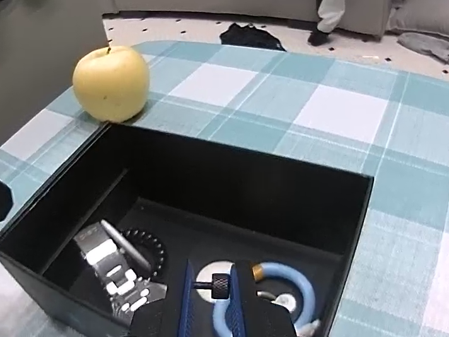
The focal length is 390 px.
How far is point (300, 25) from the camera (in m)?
1.34
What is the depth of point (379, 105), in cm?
35.2
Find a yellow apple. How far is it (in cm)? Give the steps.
Pixel: (111, 76)
Opposite edges: (72, 84), (149, 84)
Apparent size = 149 - 72 = 77 px
Real size ≈ 7.3 cm
Distance = focal length * real size / apparent size = 390 * 7.3 / 77 = 37.0 cm
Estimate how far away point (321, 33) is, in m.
1.28
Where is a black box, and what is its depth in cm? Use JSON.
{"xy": [213, 201], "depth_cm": 25.7}
